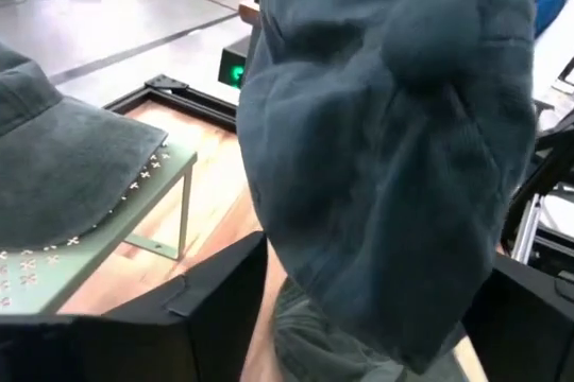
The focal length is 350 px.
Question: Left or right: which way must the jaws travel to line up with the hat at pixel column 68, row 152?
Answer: left

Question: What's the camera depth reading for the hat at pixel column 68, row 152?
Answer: 25.0 centimetres

